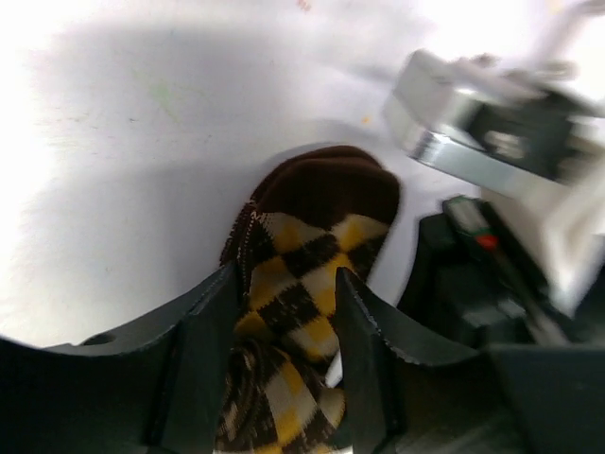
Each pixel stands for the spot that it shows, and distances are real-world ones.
How far does pixel 336,413 sit from pixel 33,51? Answer: 6.9 inches
I'd like to know which is nearer the camera: pixel 336,413 or pixel 383,414. Answer: Pixel 383,414
Find the distance between pixel 429,419 and the camera. Answer: 2.0 inches
In the actual world, pixel 358,374 is how far from pixel 227,253? Answer: 3.3 inches
How far do you reckon pixel 322,235 is from pixel 383,414? Answer: 4.4 inches
Find the depth of pixel 358,374. Answer: 3.7 inches
What distance separates pixel 322,235 from the camera? Answer: 6.8 inches
